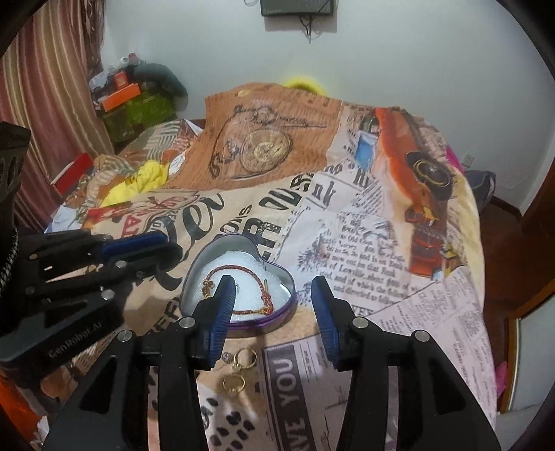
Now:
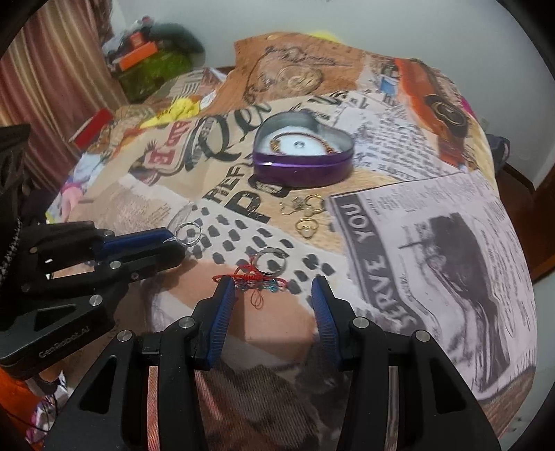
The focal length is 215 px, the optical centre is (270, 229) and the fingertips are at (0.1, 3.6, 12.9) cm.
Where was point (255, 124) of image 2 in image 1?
[204, 228]
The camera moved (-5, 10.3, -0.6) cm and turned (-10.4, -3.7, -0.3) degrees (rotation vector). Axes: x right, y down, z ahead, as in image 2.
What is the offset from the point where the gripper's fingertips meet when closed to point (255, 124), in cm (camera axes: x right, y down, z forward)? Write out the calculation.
Match in image 1: (204, 228)
Lens distortion: too large to triangulate
Depth by eye ≈ 29.5 cm
Right of the camera ≈ -2.3 cm
Down from the camera ≈ -15.7 cm
From the fingertips = (right, down, depth) − fingertips = (-2.3, -15.7, 29.5) − (0.1, 3.6, 12.9) = (-2.4, -19.3, 16.6) cm
Between the fingers? no
